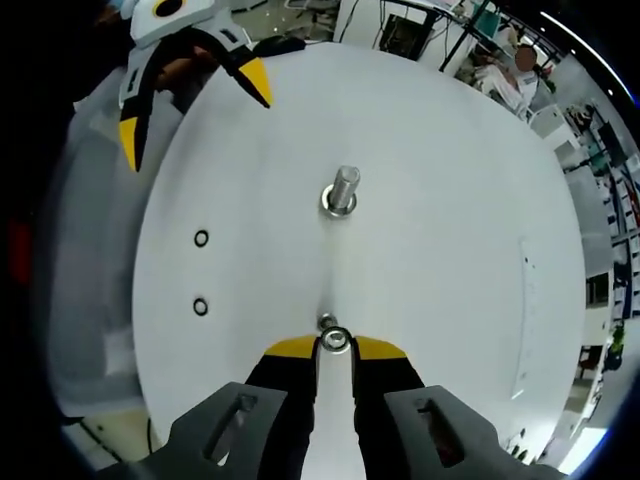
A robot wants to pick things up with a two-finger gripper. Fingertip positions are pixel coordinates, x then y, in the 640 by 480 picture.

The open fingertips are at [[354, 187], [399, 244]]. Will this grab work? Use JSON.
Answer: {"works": false, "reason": "finger_hits_object"}

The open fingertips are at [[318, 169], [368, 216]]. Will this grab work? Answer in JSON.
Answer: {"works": true}

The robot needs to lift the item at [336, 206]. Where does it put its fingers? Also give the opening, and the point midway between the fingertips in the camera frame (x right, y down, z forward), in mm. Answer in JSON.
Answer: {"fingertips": [[321, 174], [363, 211]], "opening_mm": 51, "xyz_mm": [14, -47, 187]}

